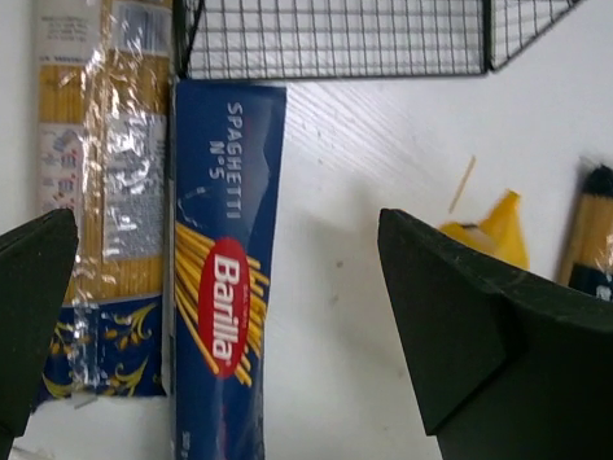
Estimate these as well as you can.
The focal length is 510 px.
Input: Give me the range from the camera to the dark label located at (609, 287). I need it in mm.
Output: 424
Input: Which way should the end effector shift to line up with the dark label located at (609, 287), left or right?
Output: right
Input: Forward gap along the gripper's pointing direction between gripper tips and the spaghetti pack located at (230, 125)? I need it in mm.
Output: 130
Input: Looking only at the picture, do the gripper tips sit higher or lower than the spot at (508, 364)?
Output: higher
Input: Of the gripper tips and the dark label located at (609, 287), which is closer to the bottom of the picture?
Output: the dark label located at (609, 287)
